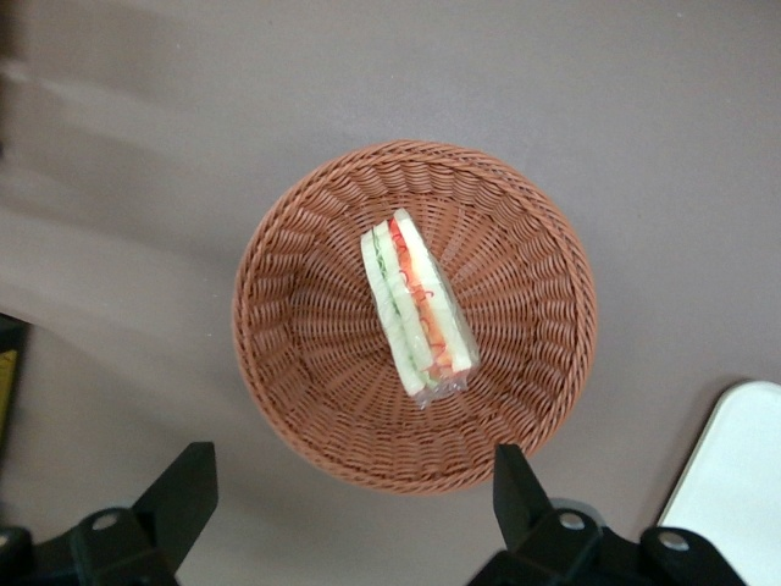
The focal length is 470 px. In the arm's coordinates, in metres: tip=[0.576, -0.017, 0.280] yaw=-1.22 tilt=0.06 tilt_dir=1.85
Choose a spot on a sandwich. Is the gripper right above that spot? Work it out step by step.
Sandwich: at (419, 305)
Spot straight below the gripper: (390, 334)
Gap right in the picture ≈ 0.021 m
Gap up in the picture ≈ 0.019 m
Picture right, in the arm's axes = (cos(yaw), sin(yaw)) = (cos(-1.22), sin(-1.22)) = (0.344, -0.939)
Picture up, in the arm's axes = (-sin(yaw), cos(yaw)) = (0.939, 0.344)
Move = gap right · picture right + gap up · picture up = 0.021 · (0.344, -0.939) + 0.019 · (0.939, 0.344) = (0.025, -0.013) m
Goal = tip + move = (0.576, -0.017) + (0.025, -0.013) = (0.601, -0.030) m
Distance to move = √(0.025² + (-0.013)²) = 0.028 m
Lined up (within 0.02 m)? 0.028 ≥ 0.02, so no
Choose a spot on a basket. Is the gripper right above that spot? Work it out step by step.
Basket: at (282, 366)
Spot straight below the gripper: (390, 334)
Gap right in the picture ≈ -0.102 m
Gap up in the picture ≈ -0.048 m
Picture right, in the arm's axes = (cos(yaw), sin(yaw)) = (cos(-1.22), sin(-1.22)) = (0.344, -0.939)
Picture up, in the arm's axes = (-sin(yaw), cos(yaw)) = (0.939, 0.344)
Move = gap right · picture right + gap up · picture up = -0.102 · (0.344, -0.939) + (-0.048) · (0.939, 0.344) = (-0.080, 0.079) m
Goal = tip + move = (0.576, -0.017) + (-0.080, 0.079) = (0.496, 0.062) m
Distance to move = √((-0.080)² + 0.079²) = 0.112 m
Lined up (within 0.02 m)? 0.112 ≥ 0.02, so no
